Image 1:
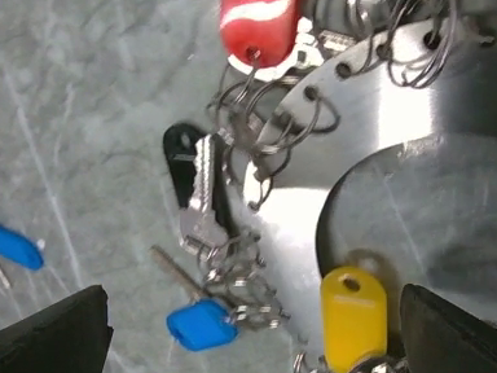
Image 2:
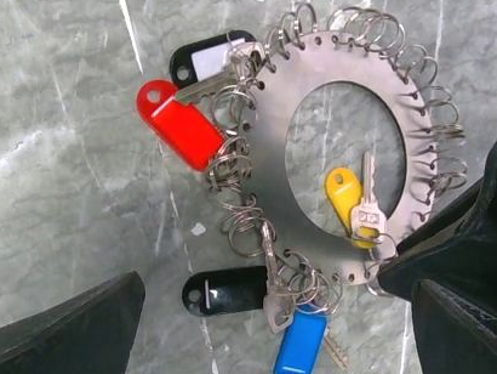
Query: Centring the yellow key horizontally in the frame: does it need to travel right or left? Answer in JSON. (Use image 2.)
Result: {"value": "left"}
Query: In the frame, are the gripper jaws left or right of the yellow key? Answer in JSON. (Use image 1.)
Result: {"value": "left"}
